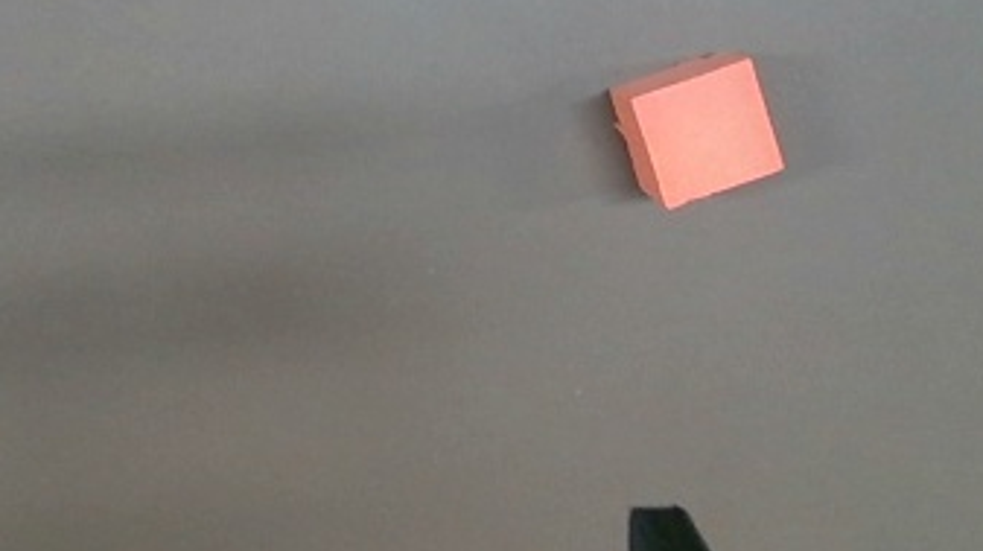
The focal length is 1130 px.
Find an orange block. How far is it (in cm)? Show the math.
Pixel: (695, 118)
Edge pixels: (630, 151), (765, 106)
Apparent size = sqrt((765 - 630)**2 + (151 - 106)**2) = 142 px
Physical size ~ 6.9 cm
Distance from the camera = focal length * physical size / apparent size = 1130 * 6.9 / 142 = 54.9 cm
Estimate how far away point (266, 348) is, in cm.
63.6
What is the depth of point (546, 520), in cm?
64.5
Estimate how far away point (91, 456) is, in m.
0.647
